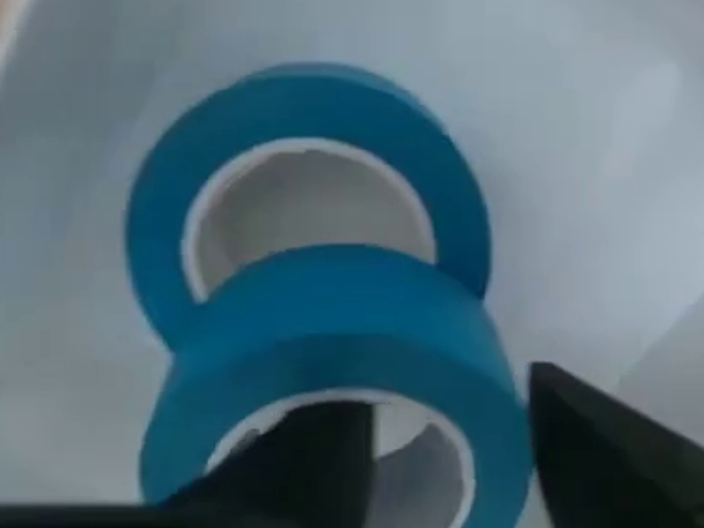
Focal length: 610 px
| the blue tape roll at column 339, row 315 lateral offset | left: 1.8 cm |
